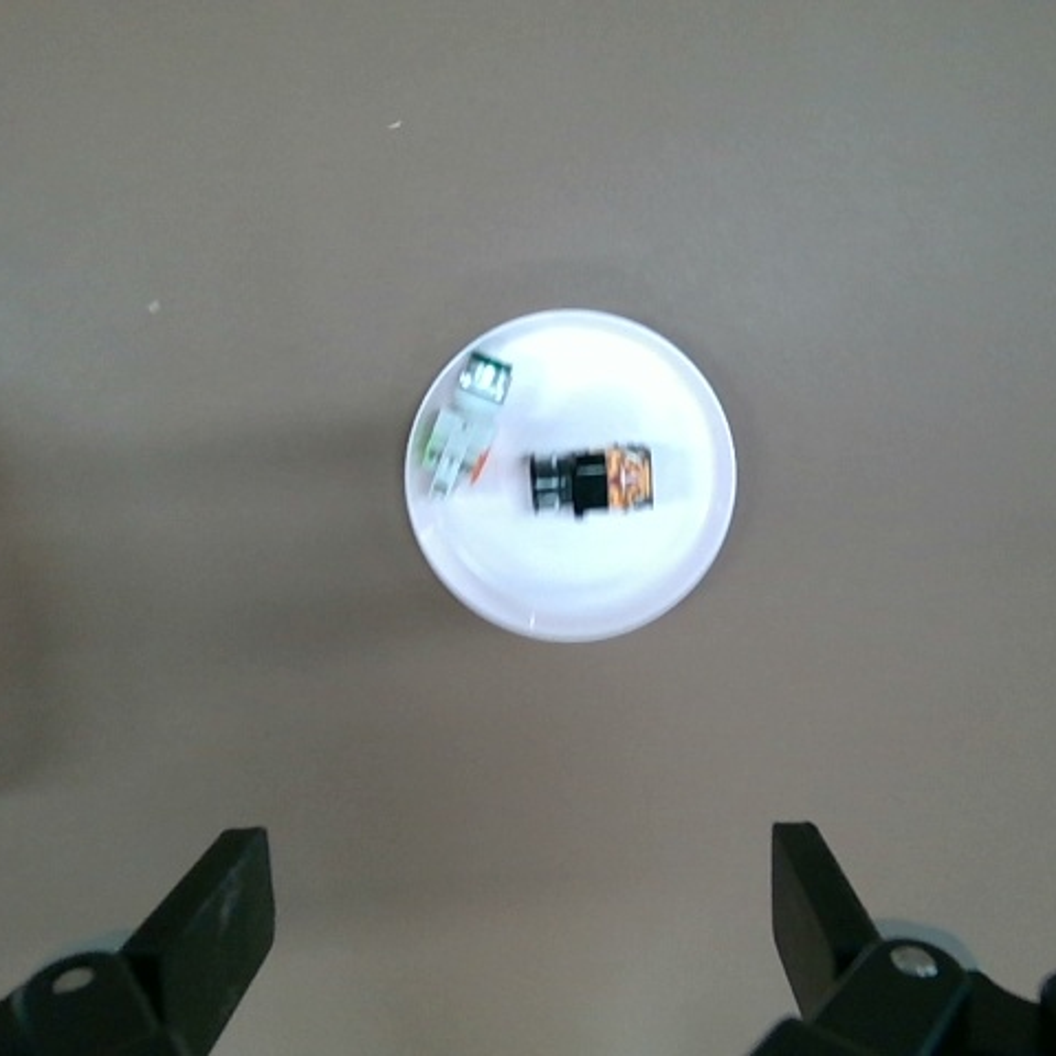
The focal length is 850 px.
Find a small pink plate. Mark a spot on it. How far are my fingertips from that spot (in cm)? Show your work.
Where the fingertips would meet: at (521, 841), depth ~ 16.4 cm
Small pink plate: at (573, 590), depth ~ 50.6 cm
Forward = object depth - fingertip depth = 50.6 - 16.4 = 34.2 cm
Right of the fingertips ~ 0.8 cm
Down from the fingertips ~ -2.5 cm
Straight-line distance = sqrt(forward**2 + right**2 + down**2) = sqrt(34.2**2 + 0.8**2 + (-2.5)**2) = 34.3 cm
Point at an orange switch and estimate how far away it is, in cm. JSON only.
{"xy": [595, 478], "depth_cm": 47.0}
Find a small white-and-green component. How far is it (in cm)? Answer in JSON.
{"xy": [458, 441], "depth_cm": 45.5}
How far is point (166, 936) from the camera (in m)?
0.12
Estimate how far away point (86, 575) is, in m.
0.51
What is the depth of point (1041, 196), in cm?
46.5
